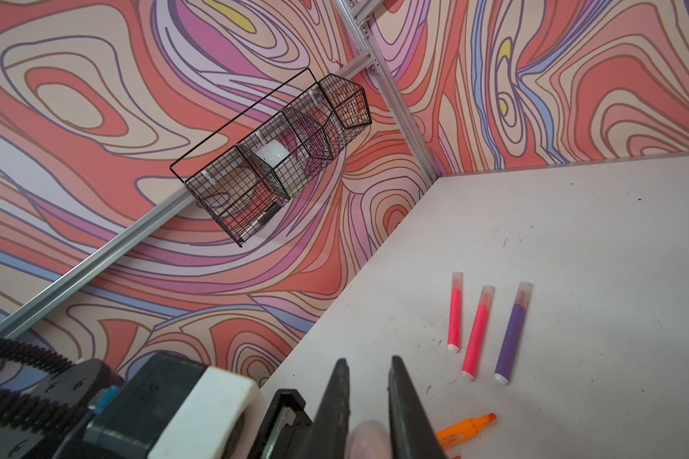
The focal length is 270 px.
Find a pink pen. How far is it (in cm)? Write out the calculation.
Position in the image: (488, 293)
Edges: (467, 377), (488, 285)
Apparent size = sqrt((488 - 467)^2 + (377 - 285)^2) = 94 px
True size: about 13.0 cm
Distance from the camera = focal length * true size / apparent size = 270 * 13.0 / 94 = 37.3 cm
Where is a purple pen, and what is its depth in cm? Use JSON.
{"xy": [506, 358], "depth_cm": 31.7}
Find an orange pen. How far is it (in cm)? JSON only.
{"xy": [450, 436], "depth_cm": 29.2}
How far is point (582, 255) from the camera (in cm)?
37.0
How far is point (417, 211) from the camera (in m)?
0.730
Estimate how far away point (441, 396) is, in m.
0.339
